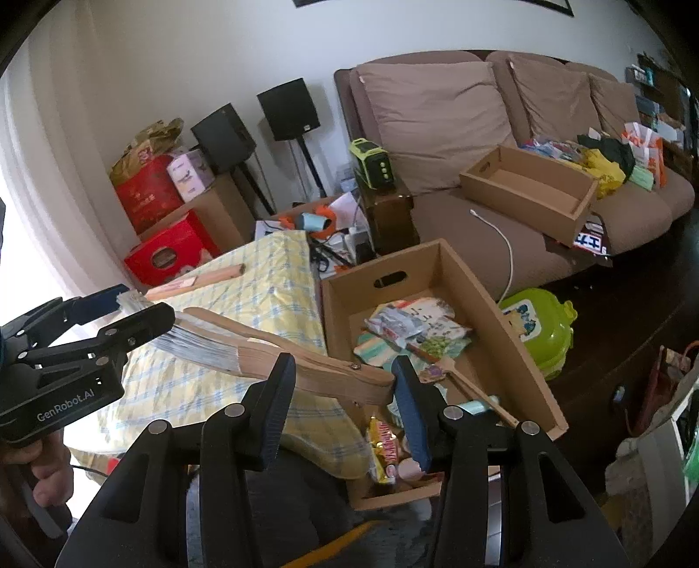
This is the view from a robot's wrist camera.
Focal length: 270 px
farther object (the surface at (359, 151) | the surface at (379, 397)):
The surface at (359, 151)
the surface at (406, 110) camera range:
72.7 cm
the surface at (279, 280) range from camera:
38.5 cm
lens-to-surface at (340, 168) distance:
107.1 cm
the surface at (130, 213) depth estimate:
73.5 cm
the surface at (539, 384) depth:
23.1 cm
Distance (the surface at (406, 110), the surface at (130, 213)):
104.3 cm
